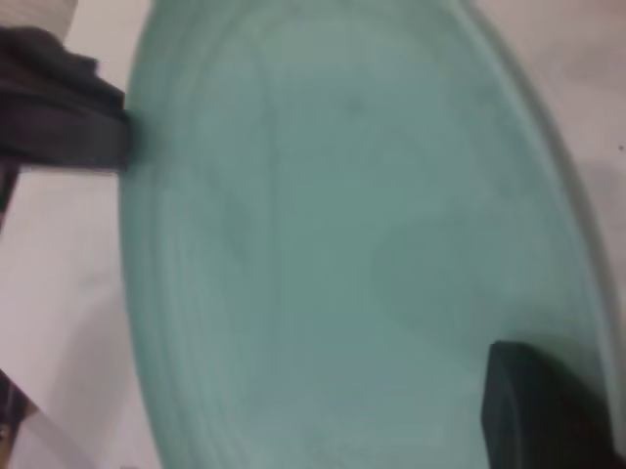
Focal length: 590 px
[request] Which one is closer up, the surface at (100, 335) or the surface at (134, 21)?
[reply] The surface at (100, 335)
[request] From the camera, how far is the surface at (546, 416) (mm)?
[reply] 95mm
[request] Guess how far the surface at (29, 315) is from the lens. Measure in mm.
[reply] 668mm
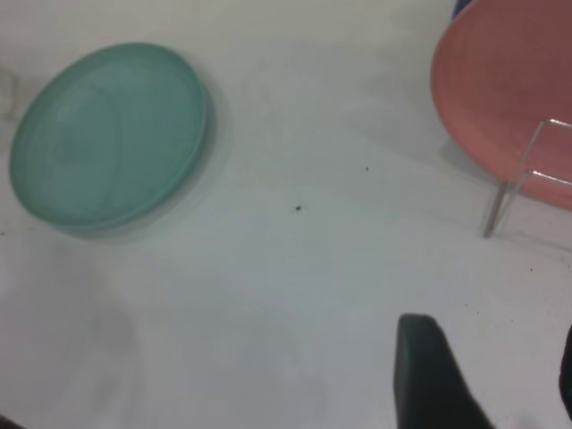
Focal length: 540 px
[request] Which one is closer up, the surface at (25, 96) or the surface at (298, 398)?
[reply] The surface at (298, 398)
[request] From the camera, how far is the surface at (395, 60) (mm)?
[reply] 490mm
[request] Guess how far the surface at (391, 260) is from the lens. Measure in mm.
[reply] 415mm
